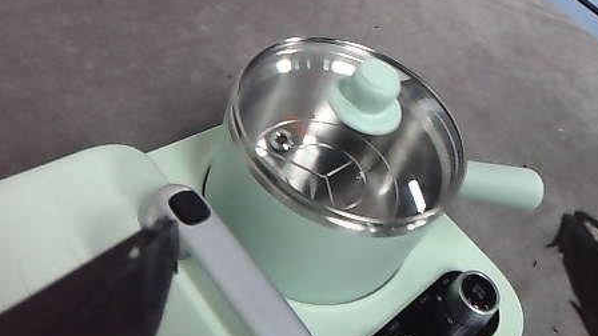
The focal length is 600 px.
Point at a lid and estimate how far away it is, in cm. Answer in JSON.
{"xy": [330, 100], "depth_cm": 36.5}
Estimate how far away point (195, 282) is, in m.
0.330
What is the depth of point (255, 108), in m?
0.391
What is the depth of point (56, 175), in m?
0.351
